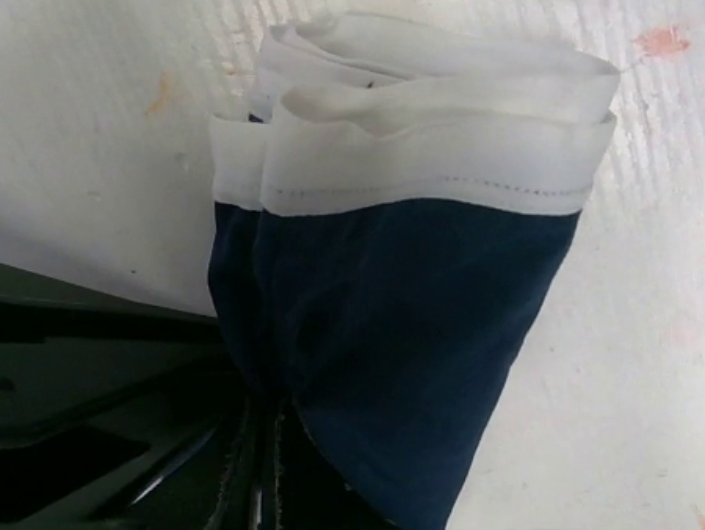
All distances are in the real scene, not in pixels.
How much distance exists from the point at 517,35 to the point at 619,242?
5.1 cm

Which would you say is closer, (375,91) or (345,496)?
(345,496)

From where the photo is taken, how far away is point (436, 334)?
0.452 feet

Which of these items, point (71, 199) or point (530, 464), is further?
point (530, 464)

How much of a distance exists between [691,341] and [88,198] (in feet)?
0.49

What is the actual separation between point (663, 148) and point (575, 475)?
0.295 ft

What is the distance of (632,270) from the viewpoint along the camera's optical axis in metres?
0.14

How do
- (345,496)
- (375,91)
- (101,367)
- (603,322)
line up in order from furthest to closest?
(603,322) → (375,91) → (101,367) → (345,496)

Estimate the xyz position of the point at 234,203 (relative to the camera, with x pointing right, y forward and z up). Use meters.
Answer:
(-0.027, 0.137, 0.014)

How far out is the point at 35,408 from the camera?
0.281 ft

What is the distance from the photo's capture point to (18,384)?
0.09m

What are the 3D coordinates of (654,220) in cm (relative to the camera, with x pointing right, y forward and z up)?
(6.5, 13.8, 1.0)

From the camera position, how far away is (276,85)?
0.422 feet

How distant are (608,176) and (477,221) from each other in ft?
0.10

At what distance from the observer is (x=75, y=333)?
0.399 ft

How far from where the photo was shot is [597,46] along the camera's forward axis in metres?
0.12

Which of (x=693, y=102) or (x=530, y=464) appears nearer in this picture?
(x=693, y=102)

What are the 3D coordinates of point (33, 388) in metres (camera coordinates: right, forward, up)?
(-0.049, 0.090, -0.019)

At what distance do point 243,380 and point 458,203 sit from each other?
62mm

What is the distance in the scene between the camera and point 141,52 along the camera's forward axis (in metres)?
0.13

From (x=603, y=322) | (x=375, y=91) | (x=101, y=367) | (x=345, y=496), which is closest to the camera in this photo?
(x=345, y=496)

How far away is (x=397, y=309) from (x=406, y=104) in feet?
0.14

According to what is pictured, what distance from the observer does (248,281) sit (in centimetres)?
13.9
